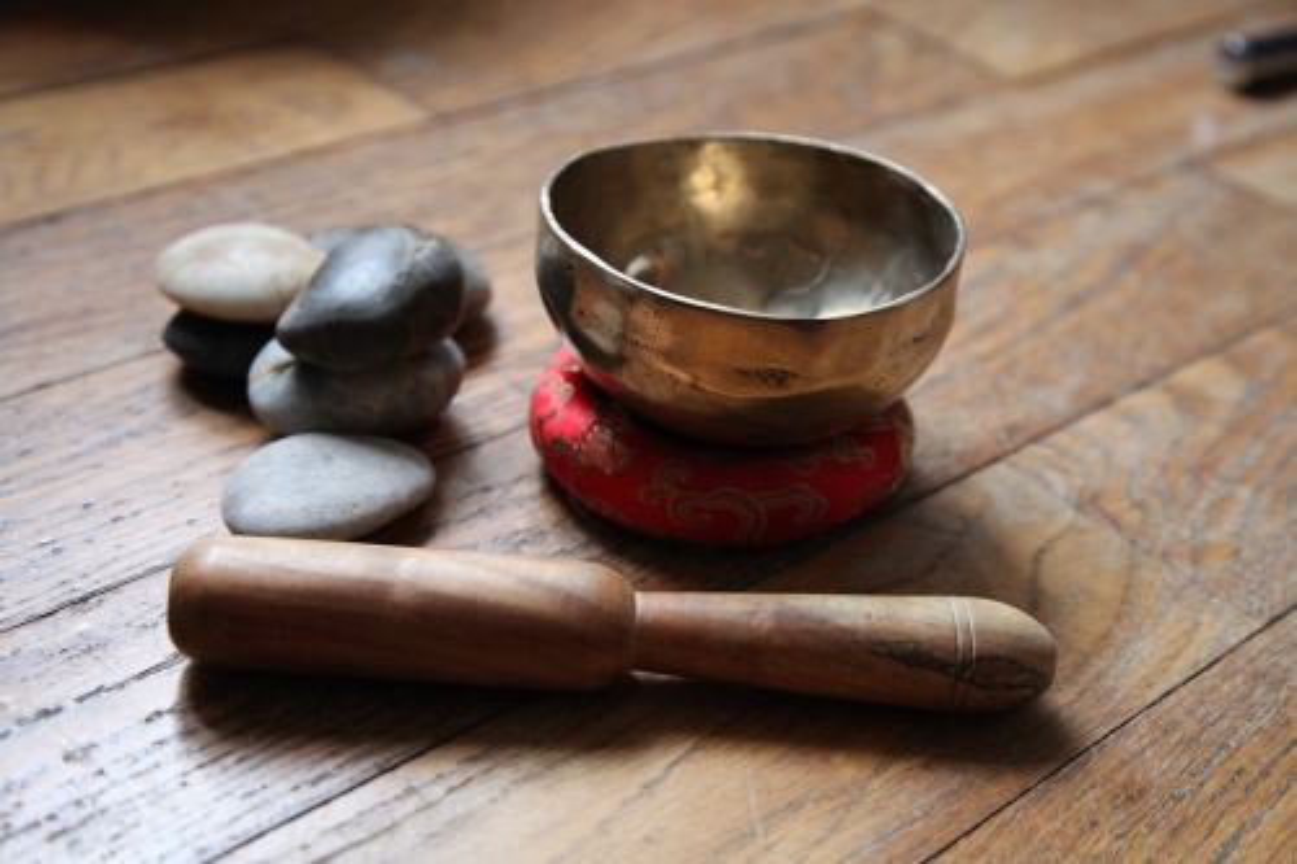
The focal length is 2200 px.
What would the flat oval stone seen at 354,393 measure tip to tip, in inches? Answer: 2.2 in.
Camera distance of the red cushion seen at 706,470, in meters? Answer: 0.560 m.
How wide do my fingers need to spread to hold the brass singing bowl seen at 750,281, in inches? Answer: 4.5 in.
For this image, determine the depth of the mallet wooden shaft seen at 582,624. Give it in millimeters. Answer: 505 mm.
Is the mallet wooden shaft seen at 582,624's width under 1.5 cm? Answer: No.
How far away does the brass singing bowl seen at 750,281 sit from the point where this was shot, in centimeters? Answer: 63.6 cm.
